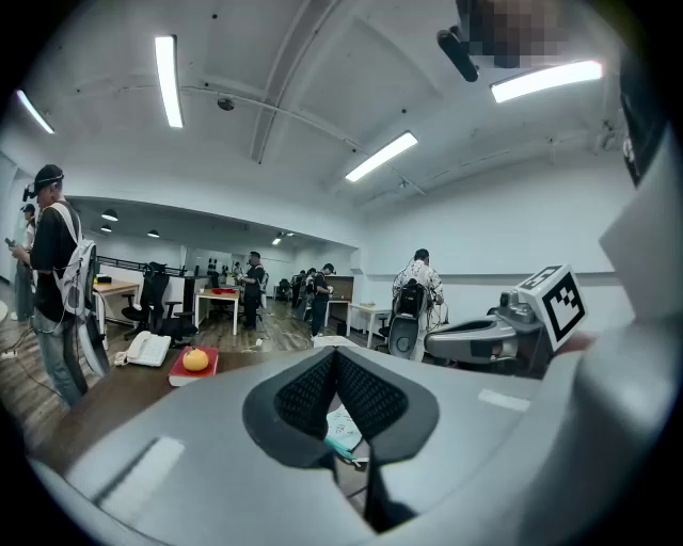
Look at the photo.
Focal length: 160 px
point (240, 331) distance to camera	2.843 meters
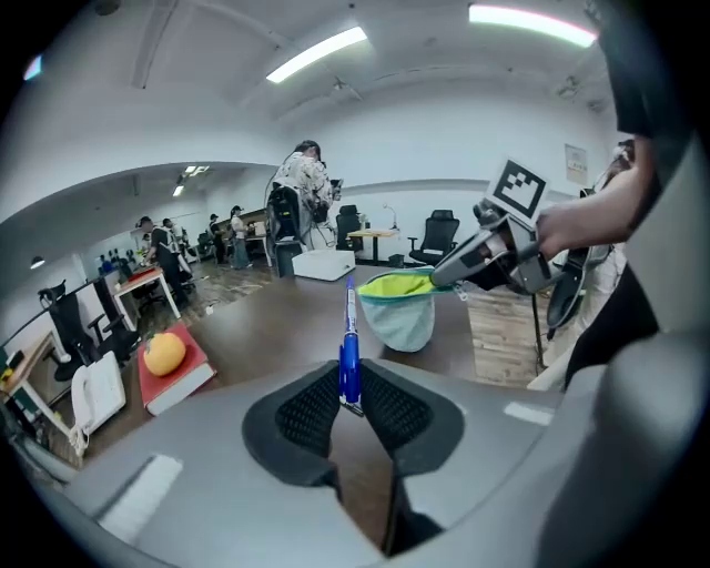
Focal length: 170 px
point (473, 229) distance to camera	2.186 meters
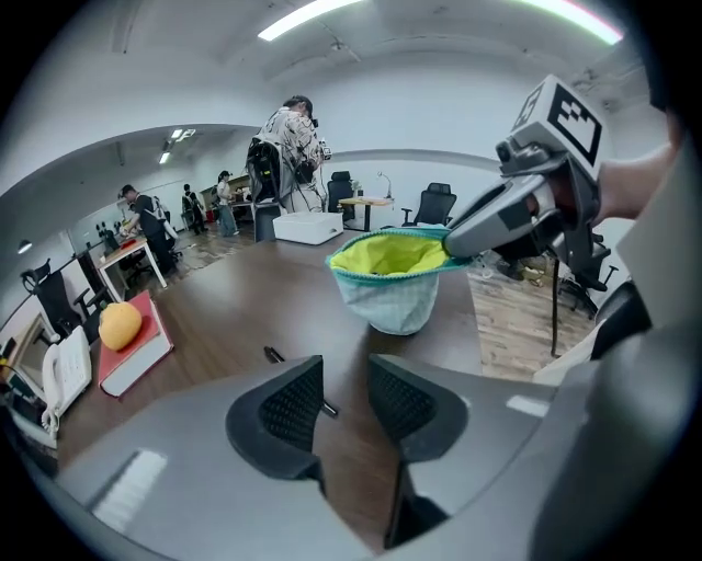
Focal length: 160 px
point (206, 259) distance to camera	2.430 meters
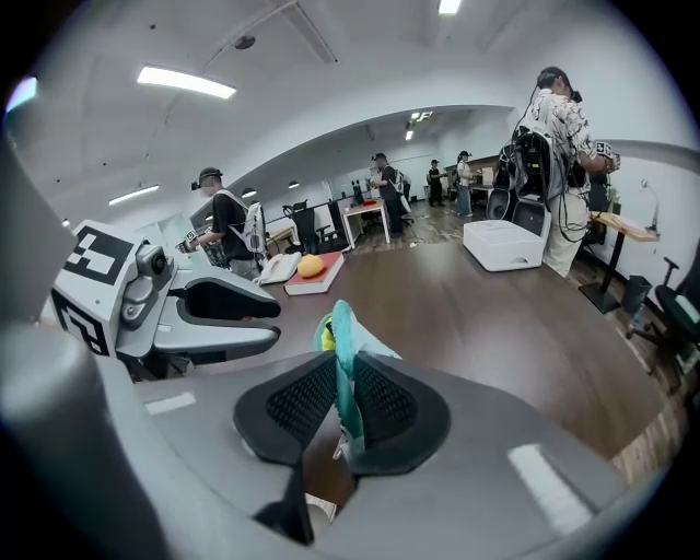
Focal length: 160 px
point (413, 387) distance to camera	0.060 meters
